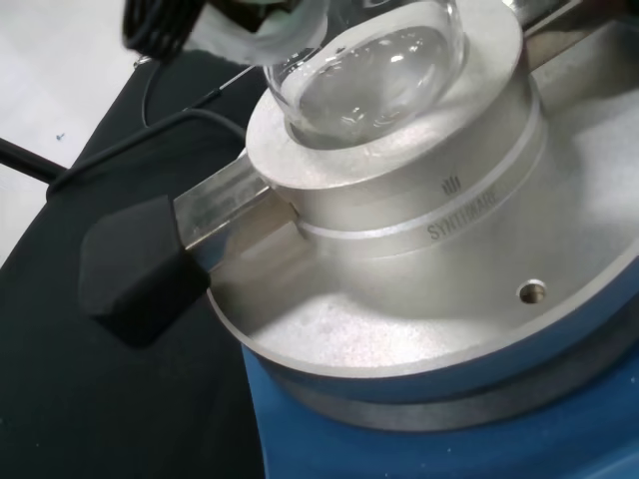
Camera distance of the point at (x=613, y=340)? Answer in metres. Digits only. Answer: 0.141
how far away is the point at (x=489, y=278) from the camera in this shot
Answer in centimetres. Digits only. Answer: 13.9
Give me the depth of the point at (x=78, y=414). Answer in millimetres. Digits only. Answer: 307
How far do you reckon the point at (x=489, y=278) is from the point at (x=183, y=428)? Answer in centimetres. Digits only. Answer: 18.0
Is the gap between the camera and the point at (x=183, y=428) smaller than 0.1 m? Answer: no
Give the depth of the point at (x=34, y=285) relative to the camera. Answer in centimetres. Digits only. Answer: 41.1
